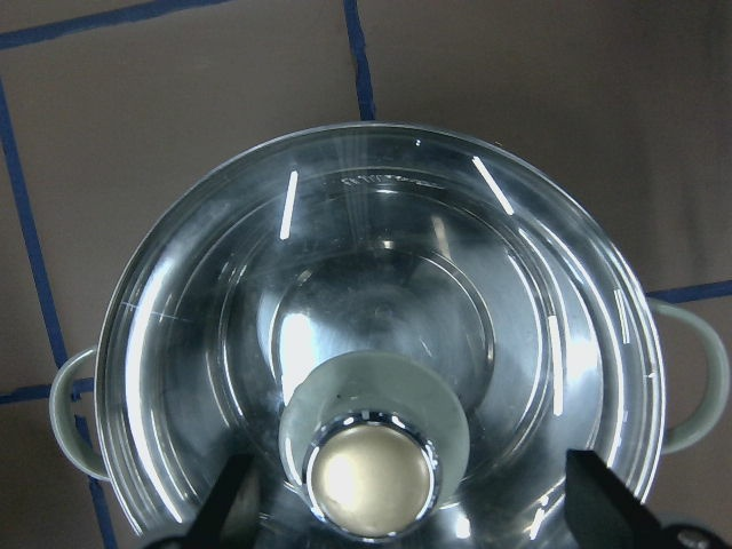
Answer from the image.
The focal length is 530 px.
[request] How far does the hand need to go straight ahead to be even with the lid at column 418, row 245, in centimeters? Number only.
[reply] 15.6
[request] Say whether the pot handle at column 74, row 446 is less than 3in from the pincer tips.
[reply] no
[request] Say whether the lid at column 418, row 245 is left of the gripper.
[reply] no
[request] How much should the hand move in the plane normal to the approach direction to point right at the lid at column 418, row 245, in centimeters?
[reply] 1.6 right, 5.8 up
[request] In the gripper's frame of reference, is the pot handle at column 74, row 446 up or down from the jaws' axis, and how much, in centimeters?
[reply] 3.6 down
